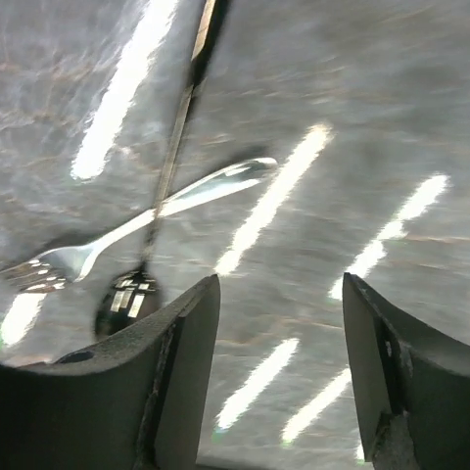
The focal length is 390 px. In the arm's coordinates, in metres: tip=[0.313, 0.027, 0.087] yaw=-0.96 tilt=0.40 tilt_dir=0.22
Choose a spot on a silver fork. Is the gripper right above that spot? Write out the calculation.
Silver fork: at (60, 266)
Spot straight below the gripper: (260, 203)
Error right in the image ≈ -0.116 m
Error up in the image ≈ -0.031 m
Image right, in the arm's axes = (cos(yaw), sin(yaw)) = (cos(-0.96), sin(-0.96)) = (0.574, -0.819)
Image up, in the arm's axes = (-sin(yaw), cos(yaw)) = (0.819, 0.574)
Move = error right · image right + error up · image up = -0.116 · (0.574, -0.819) + (-0.031) · (0.819, 0.574) = (-0.092, 0.077) m
Target = tip + move = (0.313, 0.027) + (-0.092, 0.077) = (0.221, 0.104) m
Distance to move = √((-0.092)² + 0.077²) = 0.120 m
Lined up (within 0.02 m)? 0.120 ≥ 0.02, so no
